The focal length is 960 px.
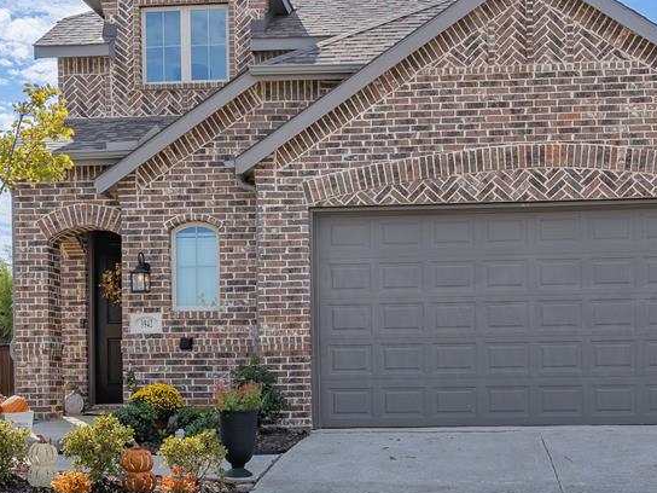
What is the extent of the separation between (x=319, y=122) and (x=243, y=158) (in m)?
1.03

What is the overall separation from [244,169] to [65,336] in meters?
4.54

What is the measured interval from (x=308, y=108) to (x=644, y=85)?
159 inches

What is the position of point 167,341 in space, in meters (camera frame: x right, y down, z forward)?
(-2.12, 1.25, 12.80)

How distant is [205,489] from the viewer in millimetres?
8832

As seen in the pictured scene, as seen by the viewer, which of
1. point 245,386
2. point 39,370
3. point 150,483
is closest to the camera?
point 150,483

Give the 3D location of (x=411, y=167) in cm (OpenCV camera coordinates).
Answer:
(100, -96, 1152)

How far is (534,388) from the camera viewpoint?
1144 cm

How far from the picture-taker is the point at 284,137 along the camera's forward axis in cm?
1166

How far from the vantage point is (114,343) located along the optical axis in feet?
48.8

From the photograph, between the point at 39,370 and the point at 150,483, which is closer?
the point at 150,483

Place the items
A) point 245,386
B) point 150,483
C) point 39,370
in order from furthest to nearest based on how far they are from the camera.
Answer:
point 39,370
point 245,386
point 150,483

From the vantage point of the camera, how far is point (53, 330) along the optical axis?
14233 mm

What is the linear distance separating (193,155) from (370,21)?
15.3 ft

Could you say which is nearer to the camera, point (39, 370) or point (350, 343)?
point (350, 343)

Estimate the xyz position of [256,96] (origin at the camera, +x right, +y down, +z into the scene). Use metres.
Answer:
(-0.97, -2.05, 13.06)

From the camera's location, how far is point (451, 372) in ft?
37.9

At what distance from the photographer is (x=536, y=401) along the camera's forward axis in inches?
451

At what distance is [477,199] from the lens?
11400 mm

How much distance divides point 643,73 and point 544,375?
12.5ft

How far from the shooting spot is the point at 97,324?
48.6 feet

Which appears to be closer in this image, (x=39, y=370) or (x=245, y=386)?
(x=245, y=386)

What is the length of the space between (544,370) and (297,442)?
3081mm
